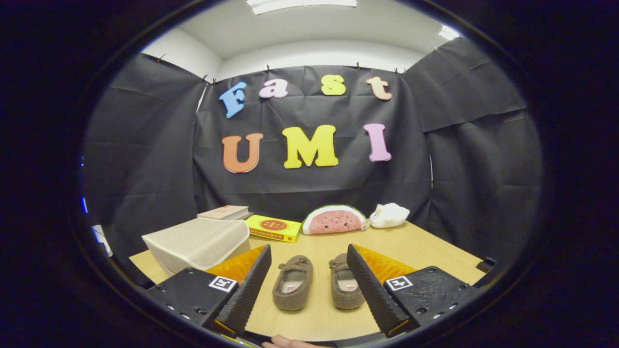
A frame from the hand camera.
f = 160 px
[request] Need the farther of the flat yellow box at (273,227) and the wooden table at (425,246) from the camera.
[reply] The flat yellow box.
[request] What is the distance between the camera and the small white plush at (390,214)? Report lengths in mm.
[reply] I'd say 641mm.
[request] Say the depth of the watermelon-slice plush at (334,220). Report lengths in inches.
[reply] Its depth is about 26.2in.
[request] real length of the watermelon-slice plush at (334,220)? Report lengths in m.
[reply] 0.281m, roughly.
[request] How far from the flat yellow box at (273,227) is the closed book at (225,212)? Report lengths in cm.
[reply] Best guess: 27.0cm.
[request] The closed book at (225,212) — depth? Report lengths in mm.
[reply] Roughly 667mm.
